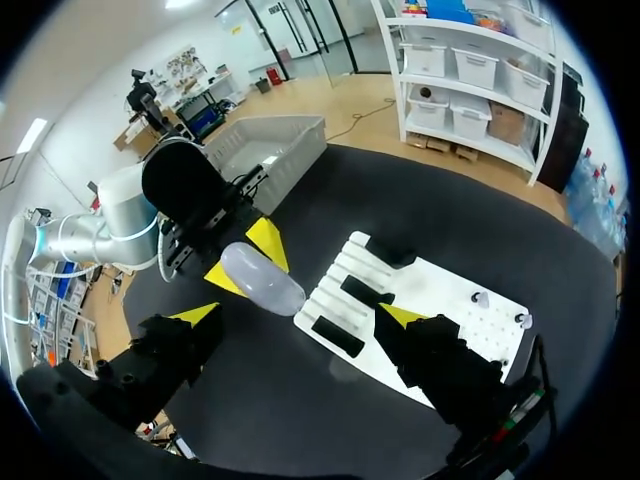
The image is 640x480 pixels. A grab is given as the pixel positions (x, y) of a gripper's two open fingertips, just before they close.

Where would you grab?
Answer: [[330, 352], [350, 323]]

